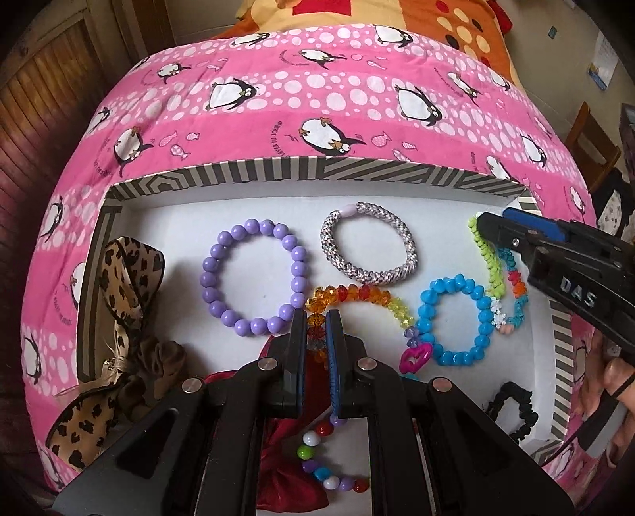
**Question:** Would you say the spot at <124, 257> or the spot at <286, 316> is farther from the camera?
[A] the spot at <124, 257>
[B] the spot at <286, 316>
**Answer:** B

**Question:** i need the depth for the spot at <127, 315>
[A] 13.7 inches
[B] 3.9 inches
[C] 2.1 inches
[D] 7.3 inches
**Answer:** B

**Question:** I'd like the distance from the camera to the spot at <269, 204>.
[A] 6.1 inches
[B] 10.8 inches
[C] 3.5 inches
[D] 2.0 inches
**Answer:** A

